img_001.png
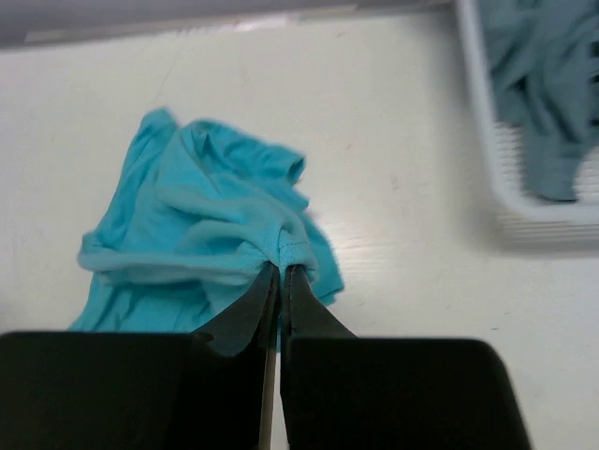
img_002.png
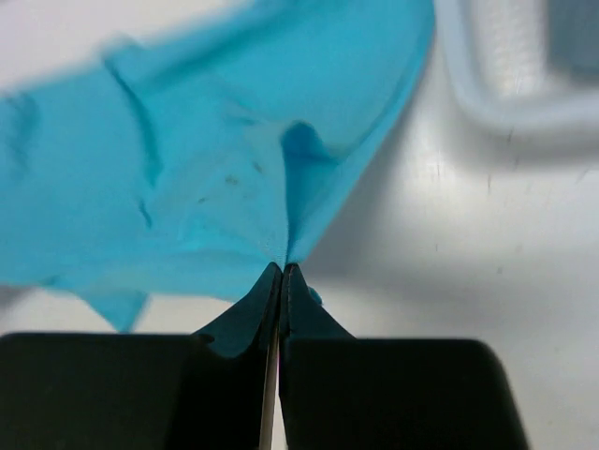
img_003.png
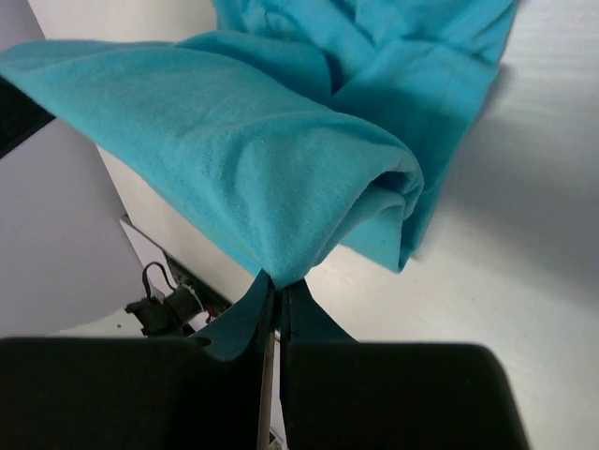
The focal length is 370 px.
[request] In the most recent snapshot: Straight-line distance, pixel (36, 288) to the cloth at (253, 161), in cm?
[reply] 84.6
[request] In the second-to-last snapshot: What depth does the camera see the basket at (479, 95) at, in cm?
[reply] 28.9
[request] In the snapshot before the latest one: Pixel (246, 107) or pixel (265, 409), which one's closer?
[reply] pixel (265, 409)
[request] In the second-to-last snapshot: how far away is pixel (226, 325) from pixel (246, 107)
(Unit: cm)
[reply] 29.1
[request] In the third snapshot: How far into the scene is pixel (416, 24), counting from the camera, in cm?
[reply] 17.8
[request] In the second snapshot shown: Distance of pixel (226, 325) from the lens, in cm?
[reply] 8.5
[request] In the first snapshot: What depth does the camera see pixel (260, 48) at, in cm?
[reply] 47.3
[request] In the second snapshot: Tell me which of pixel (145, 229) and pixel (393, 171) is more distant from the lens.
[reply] pixel (145, 229)
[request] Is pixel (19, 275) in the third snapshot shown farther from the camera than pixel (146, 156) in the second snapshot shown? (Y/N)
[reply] Y.
